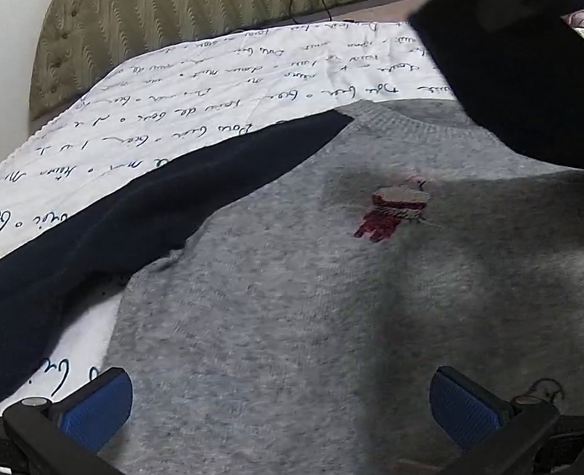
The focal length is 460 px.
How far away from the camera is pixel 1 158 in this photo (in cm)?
79.7

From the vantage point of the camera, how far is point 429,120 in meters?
0.350

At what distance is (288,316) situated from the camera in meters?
0.211

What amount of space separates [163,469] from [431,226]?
0.185 meters

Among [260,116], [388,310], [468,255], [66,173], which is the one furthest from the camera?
[260,116]

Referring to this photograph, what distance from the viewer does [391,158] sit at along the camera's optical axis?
316 millimetres

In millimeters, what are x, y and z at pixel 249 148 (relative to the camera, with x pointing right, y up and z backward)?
(-31, 66, -334)

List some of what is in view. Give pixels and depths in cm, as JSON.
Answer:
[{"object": "grey sweater", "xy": [350, 314], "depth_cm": 20.4}]

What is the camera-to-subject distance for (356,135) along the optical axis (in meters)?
0.343

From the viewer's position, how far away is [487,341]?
0.184m

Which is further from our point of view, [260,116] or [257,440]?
[260,116]

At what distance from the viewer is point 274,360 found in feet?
0.633

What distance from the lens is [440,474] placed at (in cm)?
6.7

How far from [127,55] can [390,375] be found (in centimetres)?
87.6

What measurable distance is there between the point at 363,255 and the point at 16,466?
0.189 metres

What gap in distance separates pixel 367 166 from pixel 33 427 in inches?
10.65

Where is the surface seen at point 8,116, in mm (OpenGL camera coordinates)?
(-563, 249, -775)

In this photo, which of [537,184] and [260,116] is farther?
[260,116]
